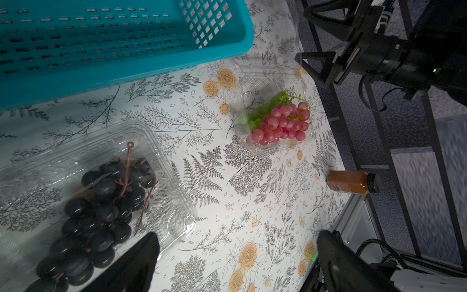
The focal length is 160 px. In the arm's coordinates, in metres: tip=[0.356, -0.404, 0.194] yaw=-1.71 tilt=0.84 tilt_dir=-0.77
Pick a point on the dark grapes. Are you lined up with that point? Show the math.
Dark grapes: at (101, 207)
Spot straight below the gripper: (170, 201)
Gap right in the picture ≈ -0.074 m
Gap up in the picture ≈ 0.005 m (measured in the arm's xy plane; from this camera angle, the point appears below the landing spot)
Picture right, in the arm's axes = (cos(yaw), sin(yaw)) = (cos(-1.71), sin(-1.71)) = (-0.139, -0.990)
Picture up, in the arm's axes = (-sin(yaw), cos(yaw)) = (0.990, -0.139)
Move = gap right · picture right + gap up · picture up = -0.074 · (-0.139, -0.990) + 0.005 · (0.990, -0.139) = (0.015, 0.073) m
New position = tip + move = (0.356, -0.404) + (0.015, 0.073) = (0.371, -0.331) m
Distance to move = √(0.015² + 0.073²) = 0.075 m
Lined up (within 0.02 m)? 0.075 ≥ 0.02, so no
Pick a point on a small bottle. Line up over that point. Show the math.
Small bottle: at (351, 182)
Spot straight below the gripper: (170, 201)
Gap right in the picture ≈ 0.404 m
Gap up in the picture ≈ 0.020 m
Picture right, in the arm's axes = (cos(yaw), sin(yaw)) = (cos(-1.71), sin(-1.71)) = (-0.139, -0.990)
Picture up, in the arm's axes = (-sin(yaw), cos(yaw)) = (0.990, -0.139)
Move = gap right · picture right + gap up · picture up = 0.404 · (-0.139, -0.990) + 0.020 · (0.990, -0.139) = (-0.036, -0.403) m
New position = tip + move = (0.356, -0.404) + (-0.036, -0.403) = (0.320, -0.807) m
Distance to move = √((-0.036)² + (-0.403)²) = 0.405 m
Lined up to begin with (within 0.02 m)? 0.405 ≥ 0.02, so no
